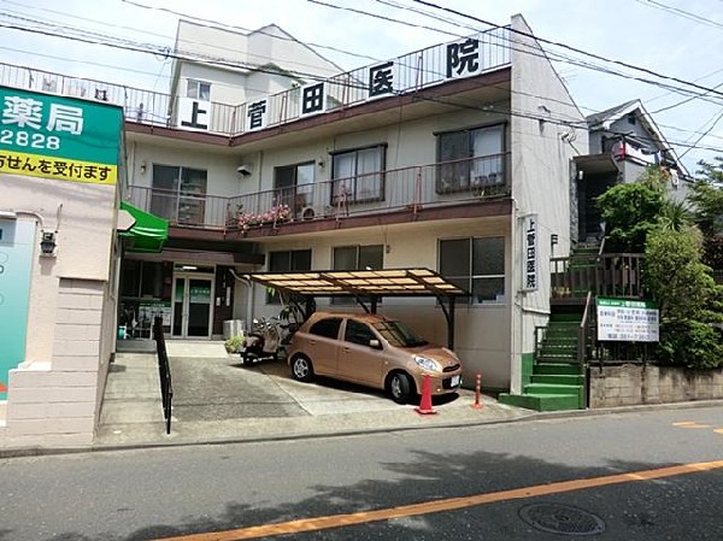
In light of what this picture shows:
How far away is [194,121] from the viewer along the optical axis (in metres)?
18.5

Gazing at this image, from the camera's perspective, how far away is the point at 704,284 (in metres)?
13.1

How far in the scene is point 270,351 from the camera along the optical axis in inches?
568

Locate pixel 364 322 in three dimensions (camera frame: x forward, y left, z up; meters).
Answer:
(11.90, -0.06, -1.10)

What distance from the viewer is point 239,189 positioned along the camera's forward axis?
19312 millimetres

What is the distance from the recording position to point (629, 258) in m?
13.6

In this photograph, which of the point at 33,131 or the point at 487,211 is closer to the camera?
the point at 33,131

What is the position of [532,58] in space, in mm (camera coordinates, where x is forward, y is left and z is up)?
(13656, -4158, 5172)

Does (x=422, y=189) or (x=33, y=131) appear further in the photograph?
(x=422, y=189)

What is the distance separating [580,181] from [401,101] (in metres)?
7.89

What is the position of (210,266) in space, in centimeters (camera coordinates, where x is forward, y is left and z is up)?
(1872, 505, 12)

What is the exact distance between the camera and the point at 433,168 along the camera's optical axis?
1504 cm

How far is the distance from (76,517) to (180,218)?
14326 mm

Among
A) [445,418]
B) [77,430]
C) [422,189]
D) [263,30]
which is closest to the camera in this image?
[77,430]

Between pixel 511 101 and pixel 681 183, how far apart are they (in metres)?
13.8

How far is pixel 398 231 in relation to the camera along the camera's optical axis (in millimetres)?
15297

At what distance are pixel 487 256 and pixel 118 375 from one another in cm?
885

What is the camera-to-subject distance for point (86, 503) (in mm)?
5180

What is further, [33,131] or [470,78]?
[470,78]

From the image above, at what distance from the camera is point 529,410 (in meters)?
11.3

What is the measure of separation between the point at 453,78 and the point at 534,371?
7341 mm

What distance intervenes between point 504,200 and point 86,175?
853 cm

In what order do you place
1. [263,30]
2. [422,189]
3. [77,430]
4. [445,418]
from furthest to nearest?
[263,30], [422,189], [445,418], [77,430]
